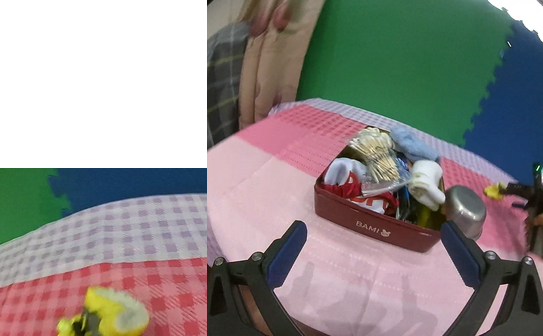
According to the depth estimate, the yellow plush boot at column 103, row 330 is 0.11 metres from the camera.
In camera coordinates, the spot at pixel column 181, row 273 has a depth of 0.17 metres.
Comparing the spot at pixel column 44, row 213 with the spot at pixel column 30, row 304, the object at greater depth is the spot at pixel column 44, row 213.
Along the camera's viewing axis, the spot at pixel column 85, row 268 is 0.22 metres out.
